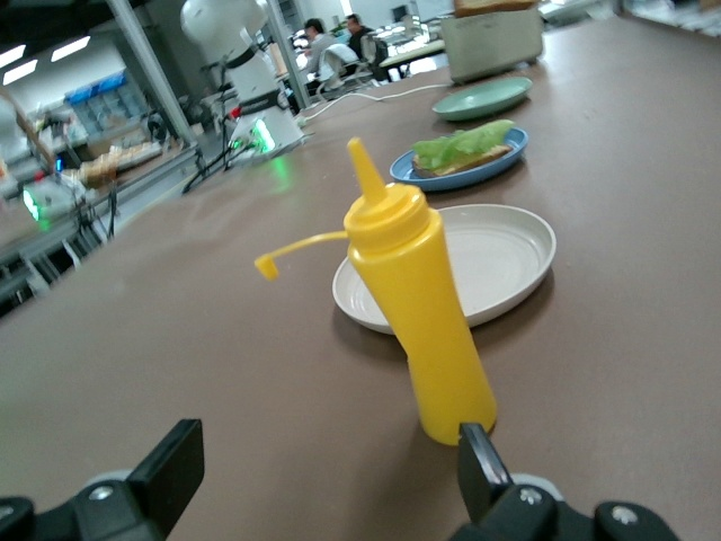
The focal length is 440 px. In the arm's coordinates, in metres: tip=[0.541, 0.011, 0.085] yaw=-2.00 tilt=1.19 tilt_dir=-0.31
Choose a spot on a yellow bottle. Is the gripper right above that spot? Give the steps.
Yellow bottle: pixel (423, 306)
Going straight down, the gripper lands: below the picture
Offset right in the picture ≈ 0.043 m
Offset up in the picture ≈ 0.050 m
Picture right, in the arm's axes = (cos(yaw), sin(yaw)) = (cos(-2.00), sin(-2.00)) = (-0.416, -0.909)
Picture up, in the arm's axes = (-sin(yaw), cos(yaw)) = (0.909, -0.416)
Move = offset right · picture right + offset up · picture up = 0.043 · (-0.416, -0.909) + 0.050 · (0.909, -0.416) = (0.028, -0.060) m
Goal = tip + move = (0.541, 0.011) + (0.028, -0.060) = (0.569, -0.049) m
Length of the move = √(0.028² + (-0.060)²) = 0.066 m
Lined up (within 0.02 m)? 0.066 ≥ 0.02, so no
